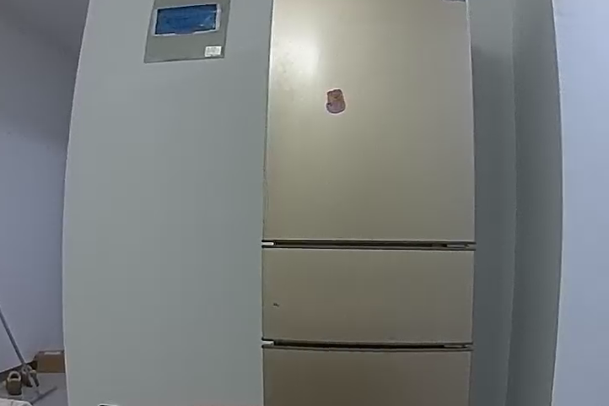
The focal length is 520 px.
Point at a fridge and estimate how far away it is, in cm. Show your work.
Position in the image: (367, 217)
Edges: (265, 189), (473, 189)
Size in pixels = 473 - 265 = 208 px
Real size ≈ 51.0 cm
Depth = focal length * real size / size in pixels = 520 * 51.0 / 208 = 127.5 cm
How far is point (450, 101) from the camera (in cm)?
123.1
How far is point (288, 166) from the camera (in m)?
1.247
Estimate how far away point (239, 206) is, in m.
1.765
